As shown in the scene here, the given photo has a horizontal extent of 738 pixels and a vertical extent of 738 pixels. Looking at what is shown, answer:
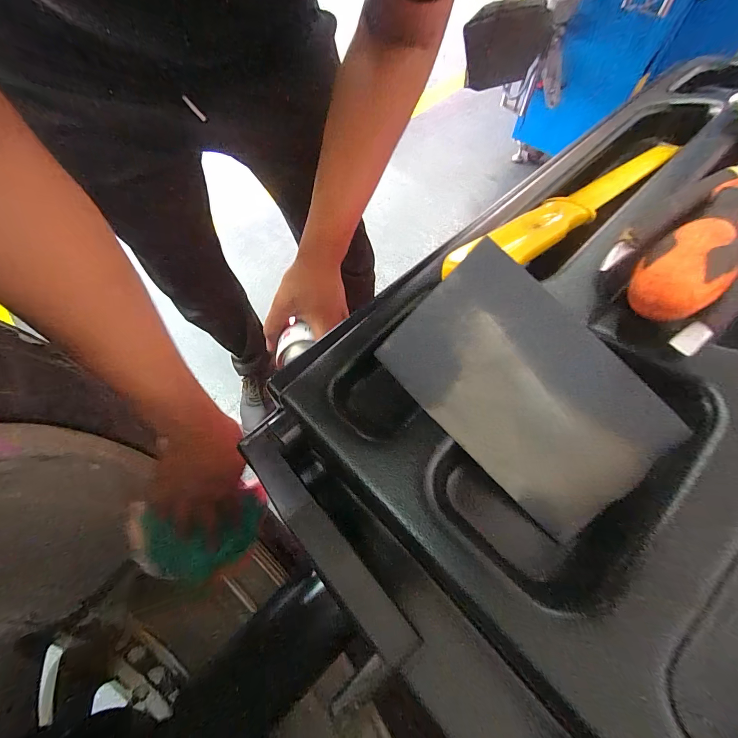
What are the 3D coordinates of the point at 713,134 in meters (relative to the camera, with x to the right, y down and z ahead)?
(0.235, -0.160, 0.224)

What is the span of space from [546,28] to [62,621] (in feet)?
5.530

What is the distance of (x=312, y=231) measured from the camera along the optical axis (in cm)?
38.1

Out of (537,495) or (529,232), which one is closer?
(537,495)

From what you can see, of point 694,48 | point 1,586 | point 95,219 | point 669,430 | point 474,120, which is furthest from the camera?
point 474,120

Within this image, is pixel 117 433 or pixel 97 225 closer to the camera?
pixel 97 225

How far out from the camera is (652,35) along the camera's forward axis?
1.012 m

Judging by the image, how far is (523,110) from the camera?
1144 millimetres

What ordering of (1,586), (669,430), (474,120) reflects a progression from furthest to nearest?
(474,120) → (1,586) → (669,430)

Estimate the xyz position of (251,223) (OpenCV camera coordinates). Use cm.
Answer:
(-43.6, -54.0, 122.0)

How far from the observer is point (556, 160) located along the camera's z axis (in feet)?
0.948

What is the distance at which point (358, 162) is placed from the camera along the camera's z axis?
1.164 ft

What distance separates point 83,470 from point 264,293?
105.5 cm

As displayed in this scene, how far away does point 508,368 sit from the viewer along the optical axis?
0.431ft

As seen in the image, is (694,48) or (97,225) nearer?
(97,225)

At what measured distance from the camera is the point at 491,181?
1.469 meters

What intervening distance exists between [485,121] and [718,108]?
1.550 m

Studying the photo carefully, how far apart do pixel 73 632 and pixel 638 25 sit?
192.2cm

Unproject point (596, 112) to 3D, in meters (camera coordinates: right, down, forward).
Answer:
(0.809, -0.910, 1.166)

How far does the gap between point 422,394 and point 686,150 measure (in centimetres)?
27.2

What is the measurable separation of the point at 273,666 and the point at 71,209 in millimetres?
509

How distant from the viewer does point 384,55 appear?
303 mm

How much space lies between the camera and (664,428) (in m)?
0.125
